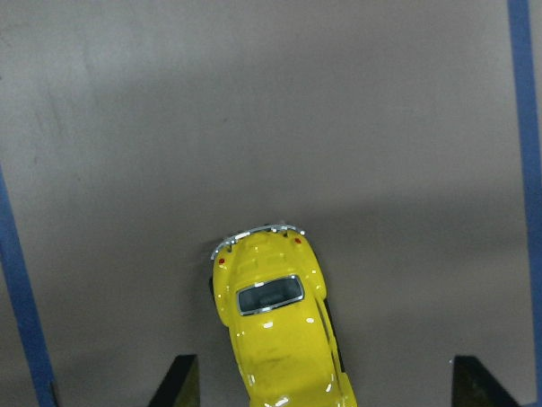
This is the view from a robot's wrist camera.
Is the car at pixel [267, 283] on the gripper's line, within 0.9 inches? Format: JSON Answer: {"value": false}
